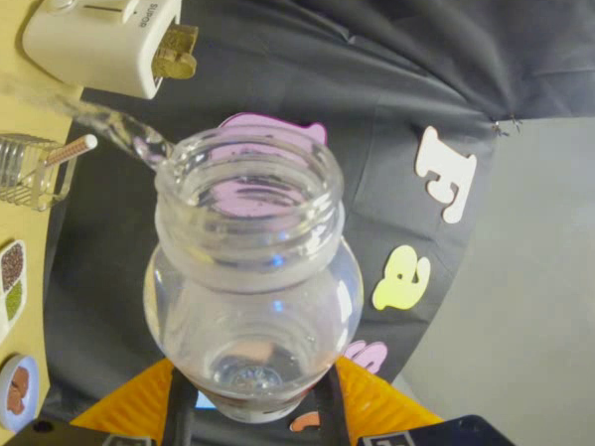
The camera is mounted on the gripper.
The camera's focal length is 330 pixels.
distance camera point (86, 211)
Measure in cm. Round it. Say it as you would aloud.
Sixty-six centimetres.

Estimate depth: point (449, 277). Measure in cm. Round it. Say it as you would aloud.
One hundred thirteen centimetres.

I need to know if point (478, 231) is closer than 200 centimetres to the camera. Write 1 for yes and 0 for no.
1

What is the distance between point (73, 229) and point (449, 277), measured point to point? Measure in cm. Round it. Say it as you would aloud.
One hundred twenty-four centimetres.

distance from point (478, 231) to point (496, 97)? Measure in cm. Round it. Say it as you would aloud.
Fifty-nine centimetres.

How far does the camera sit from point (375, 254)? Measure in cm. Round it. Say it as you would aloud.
Ninety-seven centimetres.

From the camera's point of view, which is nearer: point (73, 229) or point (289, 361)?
Point (289, 361).

